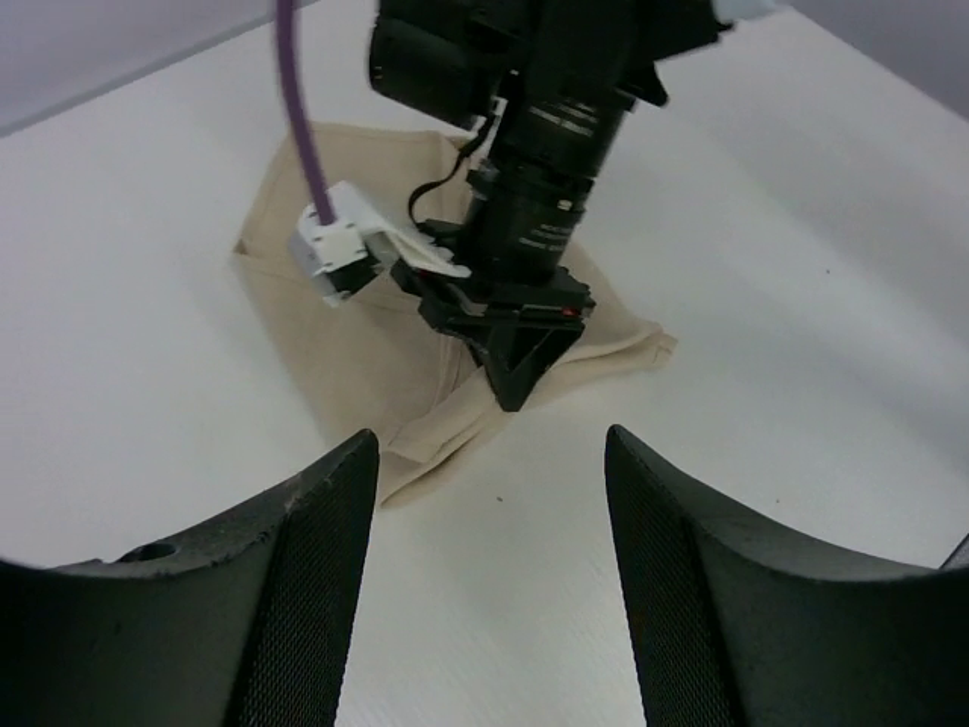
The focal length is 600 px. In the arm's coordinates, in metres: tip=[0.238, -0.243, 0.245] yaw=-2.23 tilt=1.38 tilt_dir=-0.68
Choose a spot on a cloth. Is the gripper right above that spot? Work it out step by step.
Cloth: at (365, 359)
Going straight down, the gripper lands at: (467, 583)
Gap right in the image ≈ -0.073 m
Gap up in the image ≈ 0.146 m
Image right, in the arm's axes = (cos(yaw), sin(yaw)) = (cos(-2.23), sin(-2.23)) = (-0.612, -0.790)
Image up, in the arm's axes = (-sin(yaw), cos(yaw)) = (0.790, -0.612)
Move = gap right * image right + gap up * image up = -0.073 * (-0.612, -0.790) + 0.146 * (0.790, -0.612) = (0.160, -0.032) m
New position = tip + move = (0.238, -0.243) + (0.160, -0.032) = (0.398, -0.275) m
Distance to move = sqrt(0.160^2 + (-0.032)^2) = 0.163 m
Lined up (within 0.02 m)? 0.163 >= 0.02, so no
